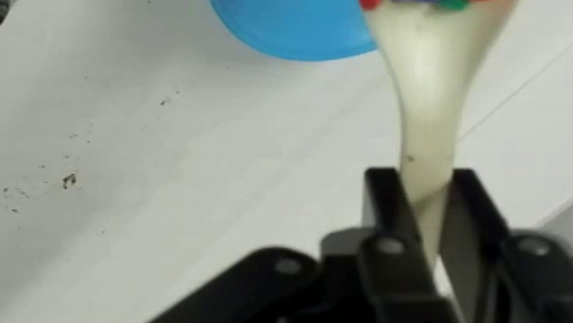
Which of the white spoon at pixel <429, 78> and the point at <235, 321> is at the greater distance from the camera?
The white spoon at pixel <429, 78> is farther.

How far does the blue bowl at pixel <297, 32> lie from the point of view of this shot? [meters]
Maybe 0.330 meters.

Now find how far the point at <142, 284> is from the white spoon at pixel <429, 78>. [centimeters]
I get 50.3 centimeters.

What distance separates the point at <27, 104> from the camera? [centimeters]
Close to 37.0 centimeters.

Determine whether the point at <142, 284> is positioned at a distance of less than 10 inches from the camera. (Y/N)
N

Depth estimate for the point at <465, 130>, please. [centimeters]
64.9 centimeters, roughly.

